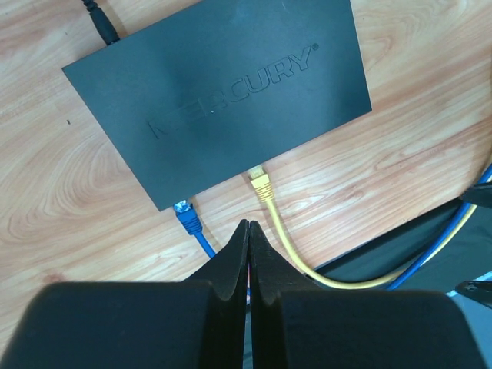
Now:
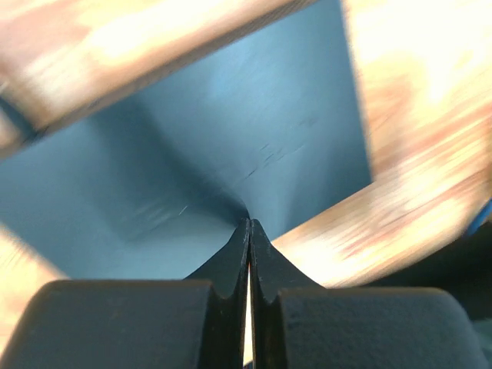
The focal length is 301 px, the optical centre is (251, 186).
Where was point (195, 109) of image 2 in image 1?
[216, 31]
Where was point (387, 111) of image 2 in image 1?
[381, 53]
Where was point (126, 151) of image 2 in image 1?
[168, 60]
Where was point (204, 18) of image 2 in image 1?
out of view
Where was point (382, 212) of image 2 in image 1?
[384, 152]
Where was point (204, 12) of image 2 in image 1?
out of view
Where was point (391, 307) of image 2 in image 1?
on the gripper
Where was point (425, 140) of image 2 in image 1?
[421, 83]
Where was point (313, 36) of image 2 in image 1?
out of view
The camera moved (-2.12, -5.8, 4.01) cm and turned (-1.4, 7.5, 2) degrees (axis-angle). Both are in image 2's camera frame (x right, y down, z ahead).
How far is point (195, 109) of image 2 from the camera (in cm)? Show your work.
Match in image 1: (216, 31)
Lens distortion: small
Without the rotation = (216, 31) rotated by (1.4, -7.5, -2) degrees = (169, 19)
Shift in y = 19 - 109 = -90 px
Pixels from centre = 19 - 186 = -167 px
Depth = (focal length × move down - pixels from centre × move ahead) / shift = (301 × (-5.8) - (-167) × 4.01) / (-90) = (-1745.8 - (-669.67)) / (-90) = -1076.13 / (-90) = 12.0 cm
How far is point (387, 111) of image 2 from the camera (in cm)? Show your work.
Match in image 1: (381, 53)
Lens distortion: small
Without the rotation = (381, 53) rotated by (1.4, -7.5, -2) degrees = (333, 47)
Shift in y = 47 - 111 = -64 px
Pixels from centre = 47 - 186 = -139 px
Depth = (focal length × move down - pixels from centre × move ahead) / shift = (301 × (-5.8) - (-139) × 4.01) / (-64) = (-1745.8 - (-557.39)) / (-64) = -1188.41 / (-64) = 18.6 cm
